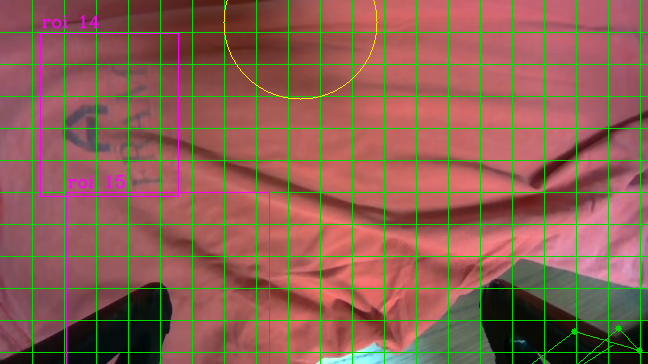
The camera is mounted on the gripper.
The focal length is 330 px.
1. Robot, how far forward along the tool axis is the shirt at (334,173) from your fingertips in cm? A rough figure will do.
about 19 cm
